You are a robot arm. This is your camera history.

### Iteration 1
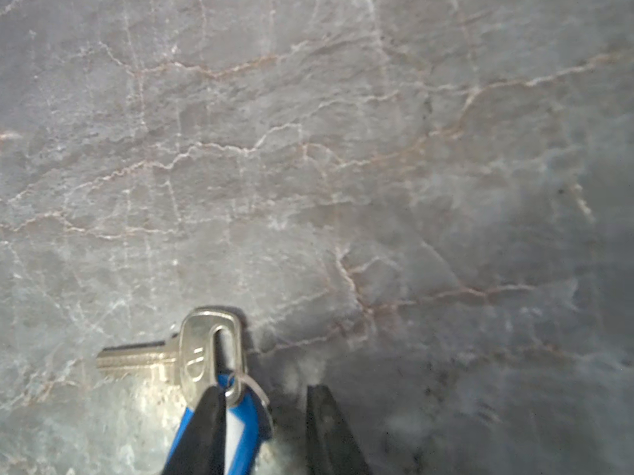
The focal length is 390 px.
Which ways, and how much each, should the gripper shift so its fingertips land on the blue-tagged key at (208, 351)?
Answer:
Left 1.5 cm, up 0.1 cm, forward 1.6 cm
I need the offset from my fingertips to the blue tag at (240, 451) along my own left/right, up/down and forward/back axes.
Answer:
Left 0.5 cm, down 1.3 cm, back 0.2 cm

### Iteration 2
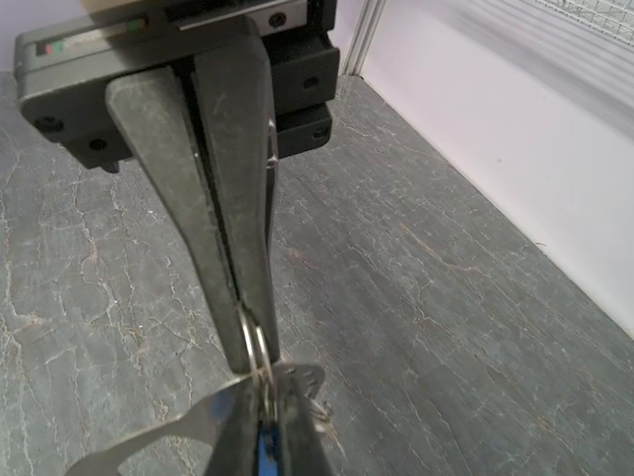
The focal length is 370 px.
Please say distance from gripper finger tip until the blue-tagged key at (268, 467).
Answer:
Approx. 2.8 cm

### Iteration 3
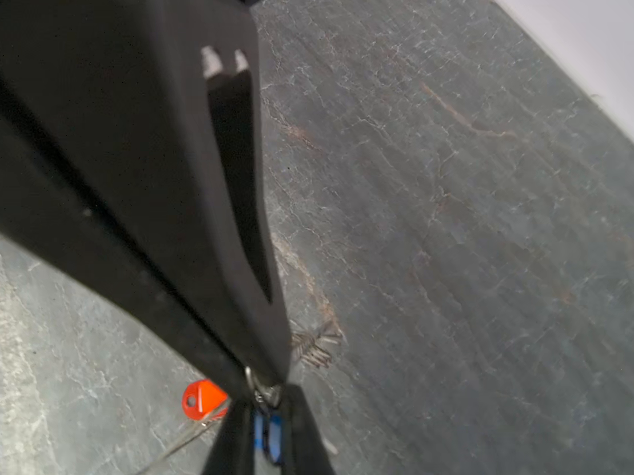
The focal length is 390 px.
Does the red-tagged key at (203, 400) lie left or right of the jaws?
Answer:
Left
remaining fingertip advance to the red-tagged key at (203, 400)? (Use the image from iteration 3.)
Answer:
Approx. 11.2 cm
